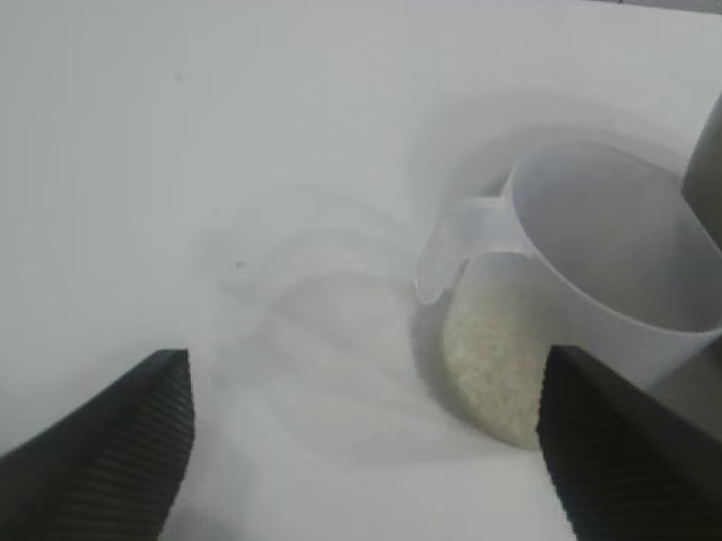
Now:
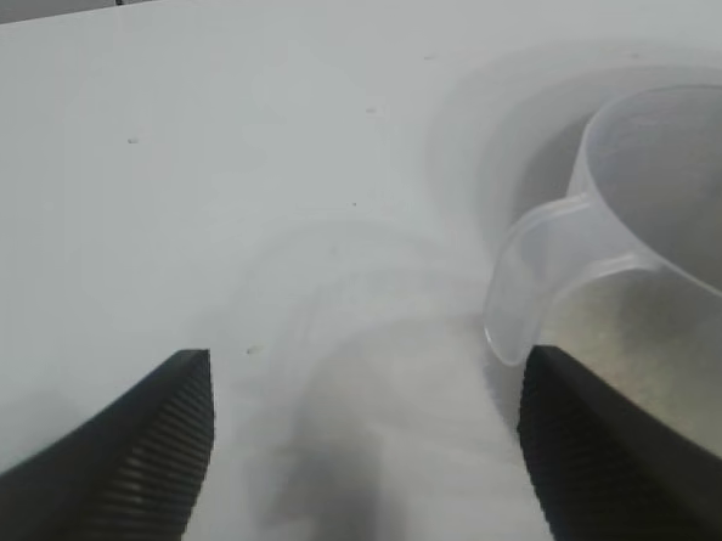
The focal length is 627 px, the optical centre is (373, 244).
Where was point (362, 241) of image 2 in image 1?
[344, 208]
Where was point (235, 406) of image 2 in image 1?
[219, 301]
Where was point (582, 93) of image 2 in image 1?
[550, 140]
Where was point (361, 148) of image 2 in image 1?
[361, 137]
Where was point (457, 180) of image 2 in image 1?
[430, 182]
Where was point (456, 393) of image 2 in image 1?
[385, 334]
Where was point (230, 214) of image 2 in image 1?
[245, 161]
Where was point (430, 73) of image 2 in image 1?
[433, 92]
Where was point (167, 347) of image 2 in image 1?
[176, 246]
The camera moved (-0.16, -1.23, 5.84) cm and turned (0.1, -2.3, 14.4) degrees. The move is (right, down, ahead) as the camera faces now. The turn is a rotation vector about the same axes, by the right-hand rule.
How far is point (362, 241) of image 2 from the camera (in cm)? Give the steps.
Same point in image 1: (344, 208)
Lens distortion: small
Without the rotation = (344, 208) rotated by (-0.1, 2.3, -14.4) degrees = (361, 214)
Shift in y = 214 − 241 = -27 px
Pixels from centre = 214 − 244 = -30 px
Depth = (focal length × move down − pixels from centre × move ahead) ÷ shift = (627 × (-1.23) − (-30) × 5.84) ÷ (-27) = (-771.21 − (-175.2)) ÷ (-27) = -596.01 ÷ (-27) = 22.1 cm
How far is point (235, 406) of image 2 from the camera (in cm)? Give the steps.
Same point in image 1: (219, 301)
Lens distortion: small
Without the rotation = (219, 301) rotated by (-0.1, 2.3, -14.4) degrees = (264, 335)
Shift in y = 335 − 406 = -71 px
Pixels from centre = 335 − 244 = 91 px
Depth = (focal length × move down − pixels from centre × move ahead) ÷ shift = (627 × (-1.23) − 91 × 5.84) ÷ (-71) = (-771.21 − 531.44) ÷ (-71) = -1302.65 ÷ (-71) = 18.3 cm
